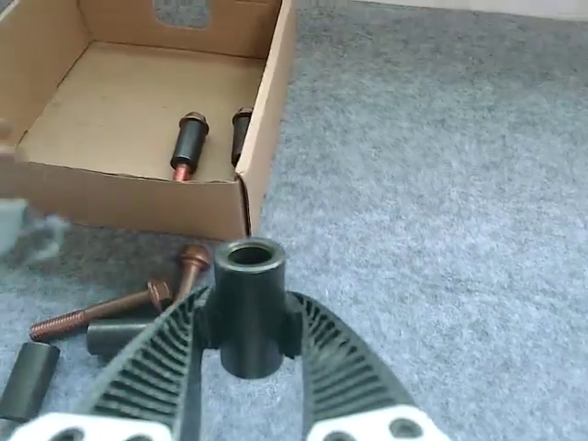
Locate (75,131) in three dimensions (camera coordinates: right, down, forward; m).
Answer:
(-0.162, -0.064, 0.299)

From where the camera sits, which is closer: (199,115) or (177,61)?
(199,115)

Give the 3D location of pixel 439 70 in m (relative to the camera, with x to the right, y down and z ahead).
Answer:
(0.115, -0.125, 0.345)

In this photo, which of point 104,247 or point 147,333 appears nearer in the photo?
point 147,333

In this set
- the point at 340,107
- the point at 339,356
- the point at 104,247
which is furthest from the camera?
the point at 340,107

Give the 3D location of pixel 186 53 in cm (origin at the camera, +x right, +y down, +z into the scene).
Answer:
(-9.8, -14.2, 35.4)

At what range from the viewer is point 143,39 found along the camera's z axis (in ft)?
1.153

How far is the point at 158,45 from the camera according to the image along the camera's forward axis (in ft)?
1.166

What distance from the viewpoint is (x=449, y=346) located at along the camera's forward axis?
0.740 feet

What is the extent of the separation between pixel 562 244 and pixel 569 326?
0.054 metres

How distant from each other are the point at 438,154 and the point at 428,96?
0.059 m

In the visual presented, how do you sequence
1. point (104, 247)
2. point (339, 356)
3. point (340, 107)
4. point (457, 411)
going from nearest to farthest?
point (339, 356), point (457, 411), point (104, 247), point (340, 107)

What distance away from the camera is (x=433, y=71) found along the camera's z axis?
34.4 centimetres

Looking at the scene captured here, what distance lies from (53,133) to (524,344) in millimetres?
333

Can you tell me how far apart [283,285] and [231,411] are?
0.427ft

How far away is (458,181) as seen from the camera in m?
0.285

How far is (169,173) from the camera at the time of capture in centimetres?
28.2

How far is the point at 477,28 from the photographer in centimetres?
37.6

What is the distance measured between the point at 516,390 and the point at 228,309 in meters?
0.182

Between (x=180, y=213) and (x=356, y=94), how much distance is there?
17.5cm

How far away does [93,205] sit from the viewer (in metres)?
0.237

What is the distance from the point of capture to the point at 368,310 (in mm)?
235

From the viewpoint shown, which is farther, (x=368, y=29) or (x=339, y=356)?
(x=368, y=29)
